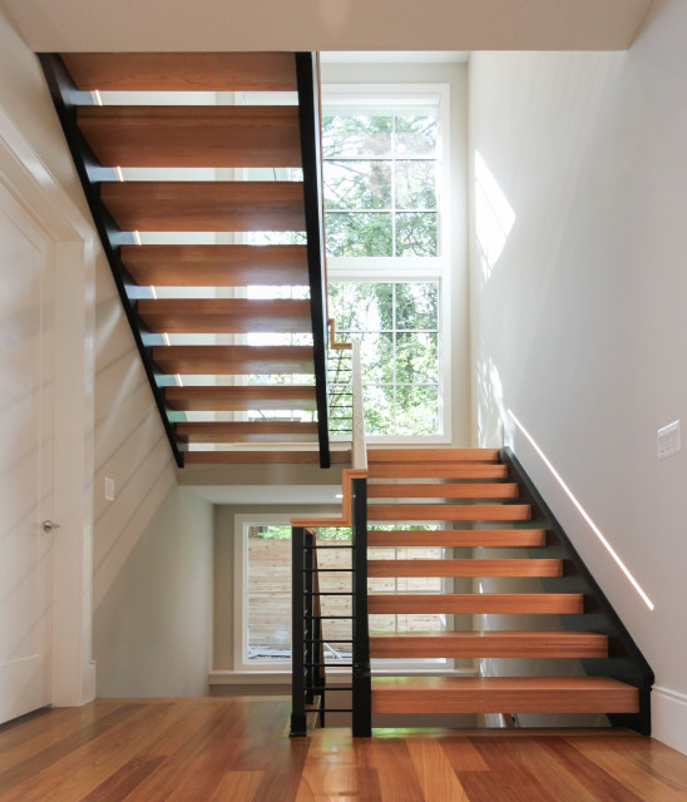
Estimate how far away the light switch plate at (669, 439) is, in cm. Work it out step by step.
Opposite edges: (668, 423), (670, 456)
Actual size: about 11.8 cm
Size in the image = sqrt((670 - 668)^2 + (456 - 423)^2) = 33 px
Focal length: about 880 px
Depth = focal length * actual size / size in the image = 880 * 11.8 / 33 = 314.7 cm
